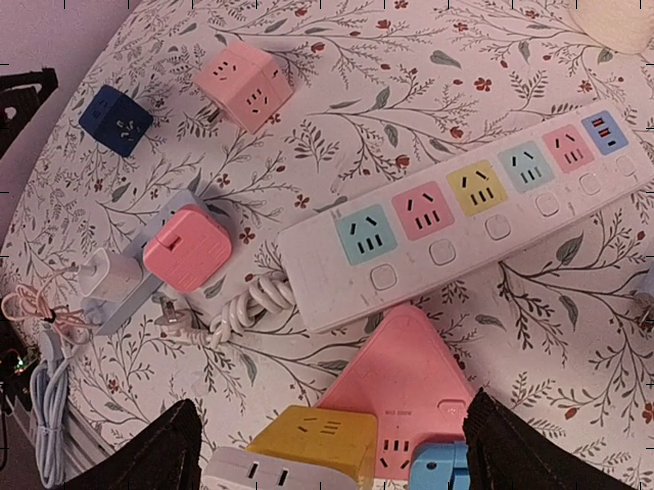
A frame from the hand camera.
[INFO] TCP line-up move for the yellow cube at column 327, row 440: left: 0 cm, down: 7 cm
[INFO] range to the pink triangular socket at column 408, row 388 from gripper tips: 11 cm
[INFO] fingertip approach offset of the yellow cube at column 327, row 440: 4 cm
